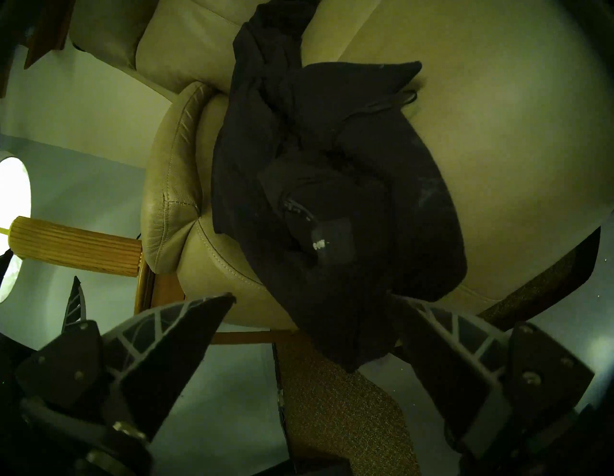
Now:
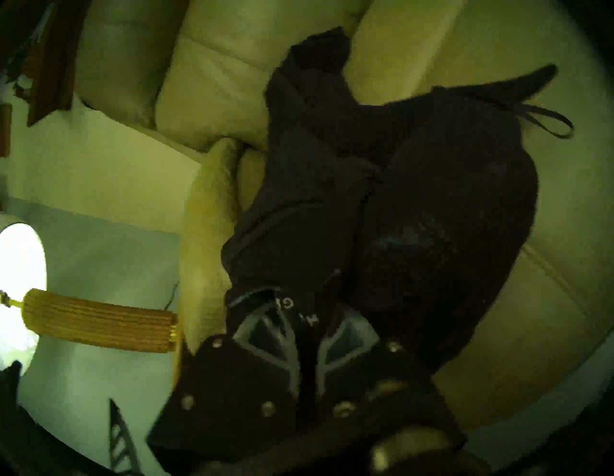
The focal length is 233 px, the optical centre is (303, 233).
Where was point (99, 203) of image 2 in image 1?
[81, 137]
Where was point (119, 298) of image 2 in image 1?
[96, 229]
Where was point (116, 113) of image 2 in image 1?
[102, 55]
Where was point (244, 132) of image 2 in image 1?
[212, 77]
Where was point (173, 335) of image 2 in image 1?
[140, 261]
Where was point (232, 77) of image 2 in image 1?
[206, 27]
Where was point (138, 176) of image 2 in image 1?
[119, 112]
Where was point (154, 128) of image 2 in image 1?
[134, 68]
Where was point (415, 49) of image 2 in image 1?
[348, 23]
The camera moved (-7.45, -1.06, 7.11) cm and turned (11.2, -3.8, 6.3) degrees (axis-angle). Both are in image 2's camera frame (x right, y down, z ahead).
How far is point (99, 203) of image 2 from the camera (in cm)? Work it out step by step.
In image 1: (81, 137)
Lens distortion: too large to triangulate
Depth by eye ≈ 111.8 cm
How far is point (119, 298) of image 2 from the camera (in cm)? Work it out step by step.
In image 1: (96, 229)
Lens distortion: too large to triangulate
Depth by eye ≈ 92.5 cm
